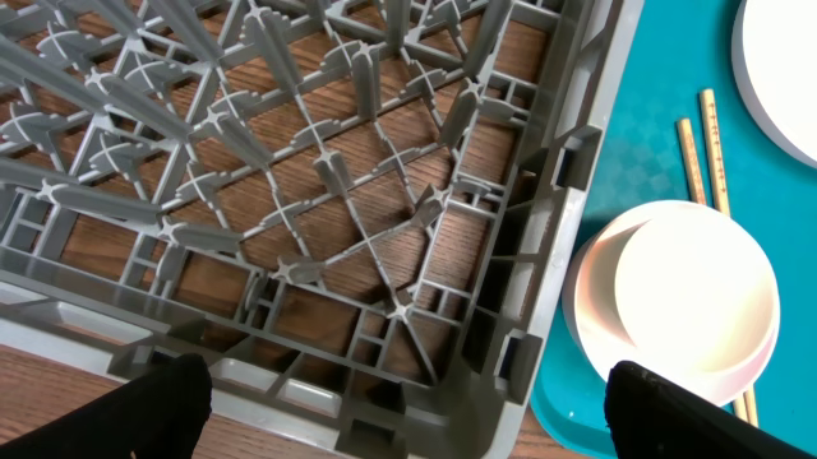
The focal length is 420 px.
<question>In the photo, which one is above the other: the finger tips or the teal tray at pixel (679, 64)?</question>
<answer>the teal tray at pixel (679, 64)</answer>
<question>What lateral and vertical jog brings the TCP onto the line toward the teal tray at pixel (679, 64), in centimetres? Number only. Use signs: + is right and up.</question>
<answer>(19.2, 5.0)</answer>
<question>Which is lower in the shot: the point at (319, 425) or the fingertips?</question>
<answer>the point at (319, 425)</answer>
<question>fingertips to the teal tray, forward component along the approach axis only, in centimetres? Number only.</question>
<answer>24.4</answer>
